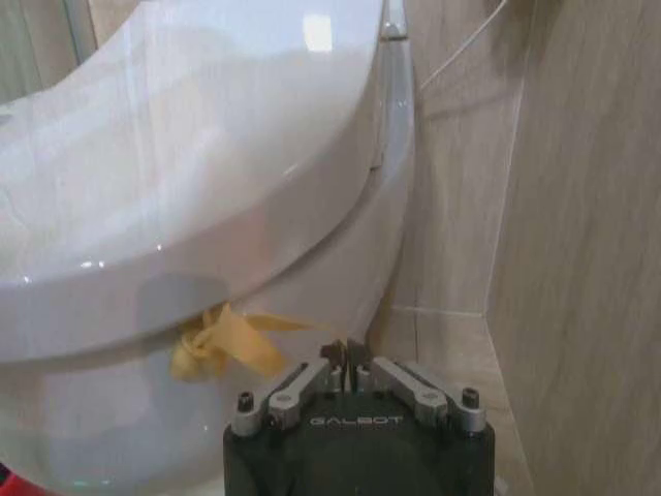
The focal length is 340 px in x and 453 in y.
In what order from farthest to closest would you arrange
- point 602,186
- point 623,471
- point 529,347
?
point 529,347 > point 602,186 > point 623,471

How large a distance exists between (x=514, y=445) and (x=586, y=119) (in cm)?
39.5

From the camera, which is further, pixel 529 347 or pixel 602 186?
pixel 529 347

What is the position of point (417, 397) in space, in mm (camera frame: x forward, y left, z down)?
(124, -32, 42)

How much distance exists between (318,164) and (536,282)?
47.9 centimetres

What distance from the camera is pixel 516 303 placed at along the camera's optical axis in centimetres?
61.7

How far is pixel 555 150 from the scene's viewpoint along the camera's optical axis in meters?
0.51

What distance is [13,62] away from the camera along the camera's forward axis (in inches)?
29.34

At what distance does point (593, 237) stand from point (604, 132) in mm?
94

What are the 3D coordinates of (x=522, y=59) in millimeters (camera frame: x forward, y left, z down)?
(631, -365, -276)

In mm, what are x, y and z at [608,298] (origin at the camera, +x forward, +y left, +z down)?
(366, -310, 41)

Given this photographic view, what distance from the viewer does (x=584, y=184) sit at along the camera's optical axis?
1.401 feet

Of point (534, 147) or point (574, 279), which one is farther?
point (534, 147)

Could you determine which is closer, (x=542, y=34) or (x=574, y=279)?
(x=574, y=279)

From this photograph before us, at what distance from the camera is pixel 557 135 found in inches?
19.96

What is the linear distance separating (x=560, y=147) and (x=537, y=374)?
266mm

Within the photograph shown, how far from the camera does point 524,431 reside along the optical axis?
0.55m

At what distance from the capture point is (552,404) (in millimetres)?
469

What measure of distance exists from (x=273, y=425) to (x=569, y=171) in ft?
1.69

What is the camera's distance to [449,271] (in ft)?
2.53

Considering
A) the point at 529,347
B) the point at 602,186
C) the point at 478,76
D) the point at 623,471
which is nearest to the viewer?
the point at 623,471

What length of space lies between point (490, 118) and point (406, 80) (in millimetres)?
220

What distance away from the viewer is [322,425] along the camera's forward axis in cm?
12.3
